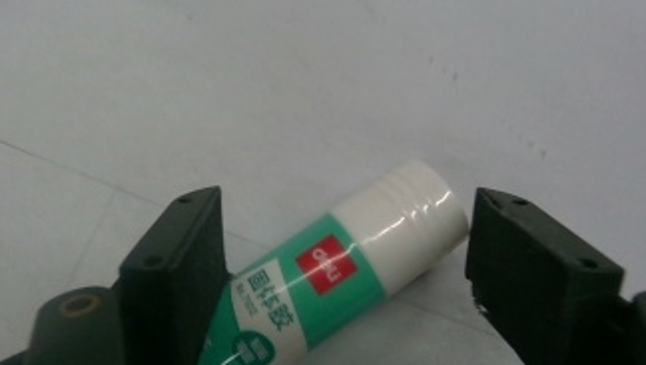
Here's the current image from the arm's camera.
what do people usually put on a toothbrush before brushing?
some toothpaste

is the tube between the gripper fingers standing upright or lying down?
lying on its side

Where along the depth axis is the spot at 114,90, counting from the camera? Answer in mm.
around 135 mm

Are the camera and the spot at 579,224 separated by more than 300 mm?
nope

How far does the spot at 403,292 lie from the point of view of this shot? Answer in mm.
around 121 mm

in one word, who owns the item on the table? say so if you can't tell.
unknown

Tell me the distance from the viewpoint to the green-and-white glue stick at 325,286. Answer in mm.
around 97 mm

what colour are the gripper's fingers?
the gripper's fingers are black.

